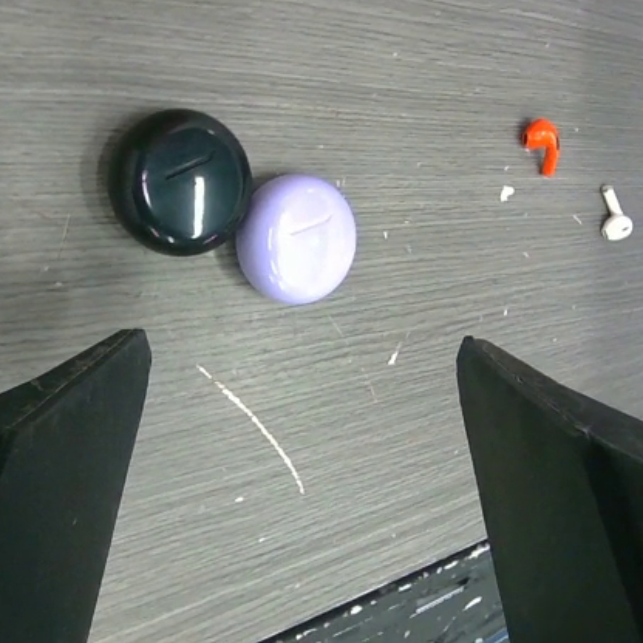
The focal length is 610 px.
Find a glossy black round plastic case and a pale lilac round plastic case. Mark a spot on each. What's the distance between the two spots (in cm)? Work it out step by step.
Glossy black round plastic case: pixel (180, 181), depth: about 19.4 cm
Pale lilac round plastic case: pixel (295, 237), depth: about 22.1 cm
Difference across the image: about 4.0 cm
Depth difference = 22.1 - 19.4 = 2.7 cm
Straight-line distance = sqrt(difference across the image^2 + depth difference^2) = sqrt(4.0^2 + 2.7^2) = 4.8 cm
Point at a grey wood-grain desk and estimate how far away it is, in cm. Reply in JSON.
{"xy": [0, 27], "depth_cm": 18.0}
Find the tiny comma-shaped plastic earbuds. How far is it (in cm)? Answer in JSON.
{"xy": [541, 144], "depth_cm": 31.0}
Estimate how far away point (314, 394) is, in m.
0.259
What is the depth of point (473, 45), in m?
0.288
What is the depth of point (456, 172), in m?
0.291
